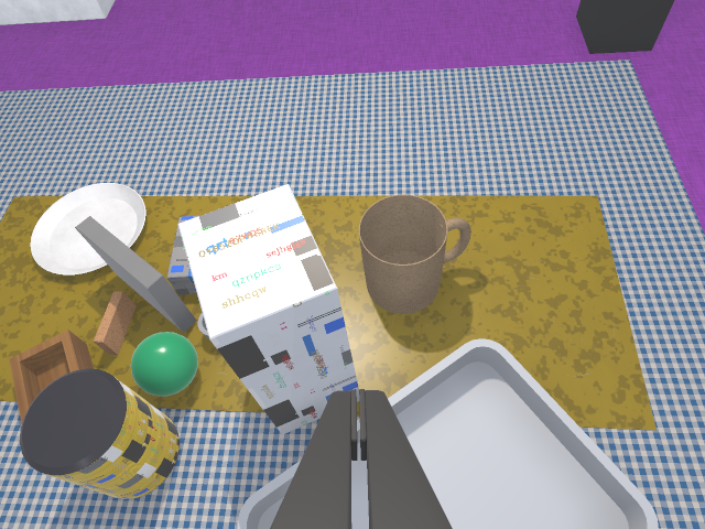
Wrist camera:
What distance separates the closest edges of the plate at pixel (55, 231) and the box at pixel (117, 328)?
Approx. 5.2 centimeters.

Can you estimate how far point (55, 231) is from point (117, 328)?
Approx. 18.0 centimeters.

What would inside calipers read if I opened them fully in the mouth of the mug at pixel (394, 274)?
Approx. 7.5 centimeters.

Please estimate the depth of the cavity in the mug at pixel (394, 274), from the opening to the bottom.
Approx. 8.6 centimeters.

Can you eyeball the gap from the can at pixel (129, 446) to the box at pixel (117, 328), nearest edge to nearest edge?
Approx. 6.6 centimeters.

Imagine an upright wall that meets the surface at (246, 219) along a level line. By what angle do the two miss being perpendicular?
Approx. 0 degrees.

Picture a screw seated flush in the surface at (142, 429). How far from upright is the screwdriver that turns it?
Approx. 90 degrees.

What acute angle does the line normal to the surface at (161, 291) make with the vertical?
Approx. 90 degrees.

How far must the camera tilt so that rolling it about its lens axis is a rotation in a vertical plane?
Approx. 57 degrees.

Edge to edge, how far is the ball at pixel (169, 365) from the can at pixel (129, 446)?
Approx. 0.8 centimeters.

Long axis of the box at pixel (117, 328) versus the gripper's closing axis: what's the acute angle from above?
Approx. 83 degrees.

